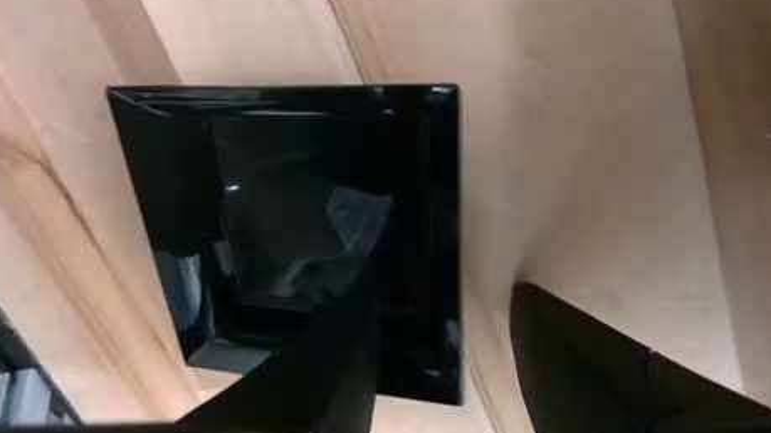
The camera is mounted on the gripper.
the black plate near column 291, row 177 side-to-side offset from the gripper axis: left 1.2 inches
